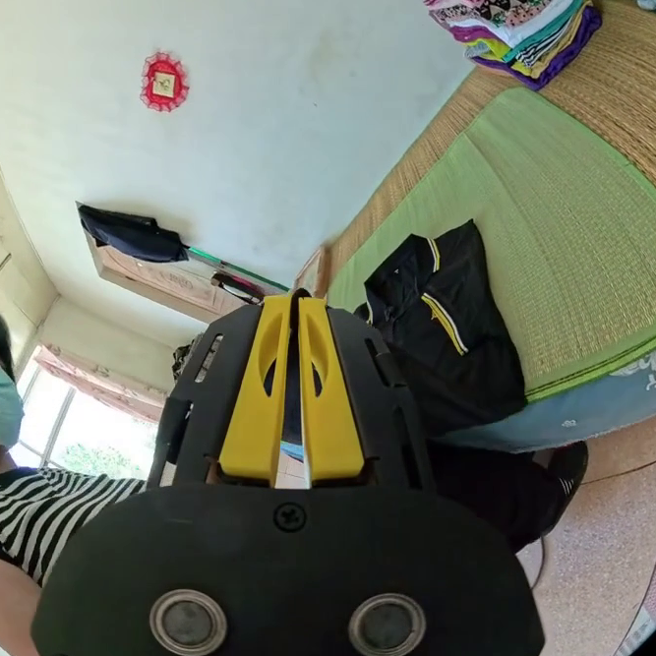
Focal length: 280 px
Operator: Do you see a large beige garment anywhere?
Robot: no
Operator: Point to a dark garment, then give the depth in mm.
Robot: (131, 230), 1330 mm
